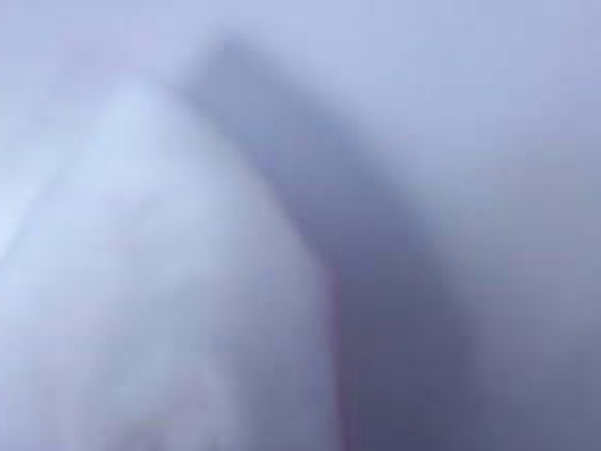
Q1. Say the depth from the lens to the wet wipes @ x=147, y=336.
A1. about 11 cm

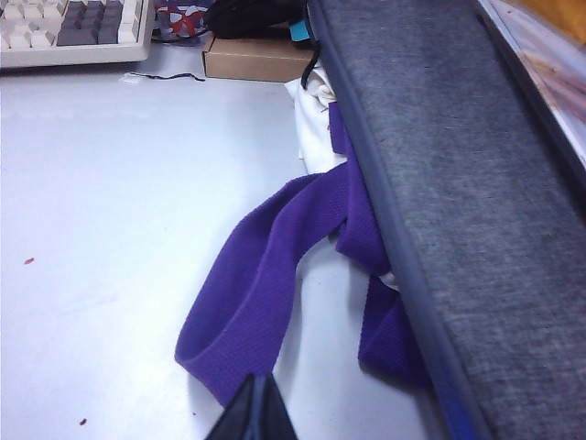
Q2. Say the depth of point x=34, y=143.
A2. about 35 cm

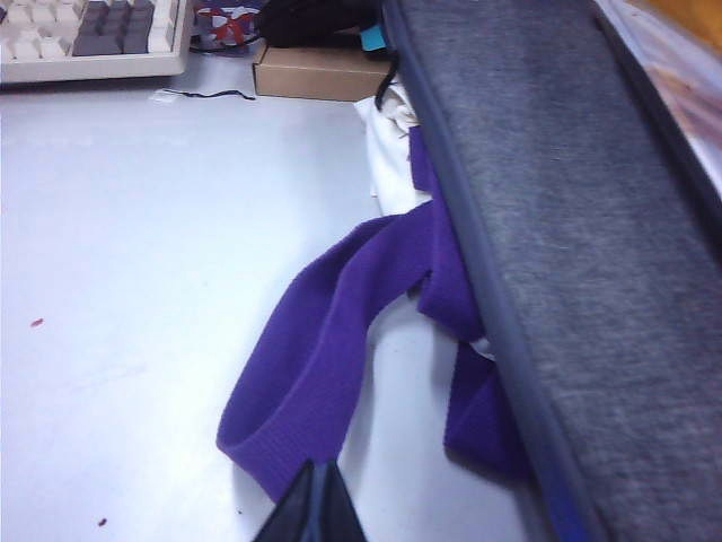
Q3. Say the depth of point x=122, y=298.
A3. about 28 cm

